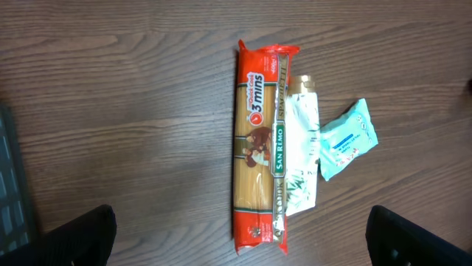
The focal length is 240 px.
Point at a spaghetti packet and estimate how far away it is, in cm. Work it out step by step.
Pixel: (259, 219)
Edges: (257, 244), (269, 46)
Size in the image = √((269 - 257)² + (244 - 46)²) = 198 px
Actual size ≈ 28.4 cm
Depth = focal length × actual size / size in the image = 240 × 28.4 / 198 = 34.4 cm
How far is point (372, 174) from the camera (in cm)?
43.2
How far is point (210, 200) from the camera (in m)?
0.36
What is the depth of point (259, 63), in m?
0.34
